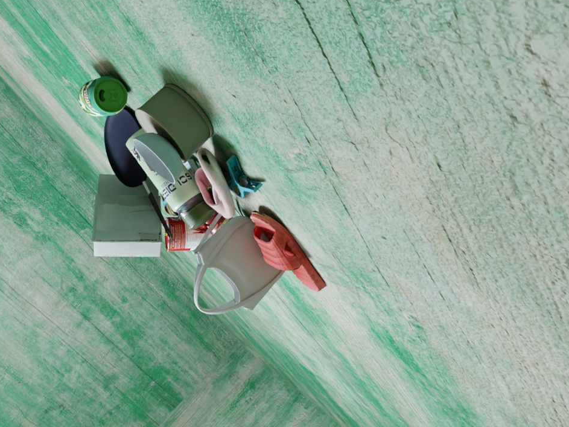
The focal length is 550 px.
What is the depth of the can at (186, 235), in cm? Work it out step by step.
Edges: (164, 235), (204, 235)
Physical size across the line of sight: about 9.7 cm
Size in the image = 204 - 164 = 40 px
Depth = focal length * physical size / size in the image = 550 * 9.7 / 40 = 133.4 cm
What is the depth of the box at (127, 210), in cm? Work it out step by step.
Edges: (111, 174), (111, 257)
Physical size across the line of sight: about 21.4 cm
Size in the image = 257 - 174 = 83 px
Depth = focal length * physical size / size in the image = 550 * 21.4 / 83 = 141.8 cm
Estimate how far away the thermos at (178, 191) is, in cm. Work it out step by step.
Edges: (139, 129), (202, 224)
Physical size across the line of sight: about 23.8 cm
Size in the image = sqrt((202 - 139)^2 + (224 - 129)^2) = 114 px
Depth = focal length * physical size / size in the image = 550 * 23.8 / 114 = 114.8 cm
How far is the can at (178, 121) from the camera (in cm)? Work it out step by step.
Edges: (151, 97), (200, 146)
Physical size across the line of sight: about 12.5 cm
Size in the image = sqrt((200 - 151)^2 + (146 - 97)^2) = 69 px
Depth = focal length * physical size / size in the image = 550 * 12.5 / 69 = 99.6 cm
